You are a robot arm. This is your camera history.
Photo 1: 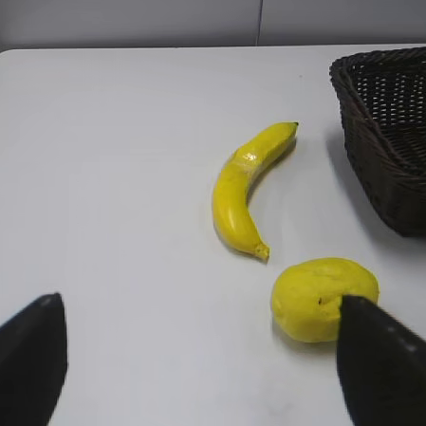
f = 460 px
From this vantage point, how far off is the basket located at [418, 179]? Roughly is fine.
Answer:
0.38 m
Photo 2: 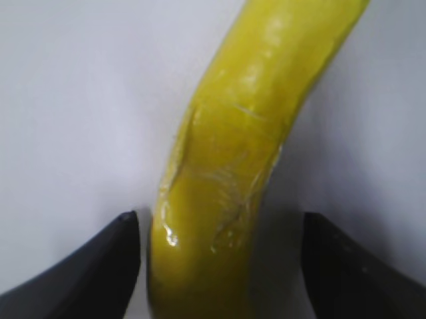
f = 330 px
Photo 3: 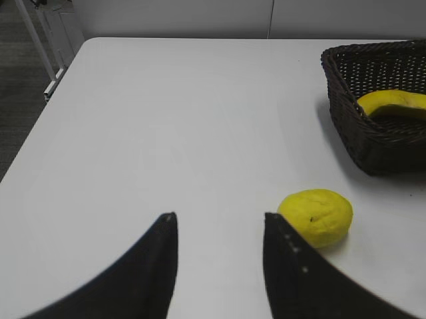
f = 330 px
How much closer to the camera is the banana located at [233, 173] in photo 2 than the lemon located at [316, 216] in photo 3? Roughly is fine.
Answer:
0.26 m
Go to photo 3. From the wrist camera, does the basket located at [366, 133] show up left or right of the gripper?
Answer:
Right
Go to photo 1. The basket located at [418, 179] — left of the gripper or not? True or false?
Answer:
False
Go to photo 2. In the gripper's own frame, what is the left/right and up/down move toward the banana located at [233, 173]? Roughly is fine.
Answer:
0.00 m to the right; 0.03 m up
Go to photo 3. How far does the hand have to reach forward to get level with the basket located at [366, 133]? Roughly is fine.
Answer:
0.27 m
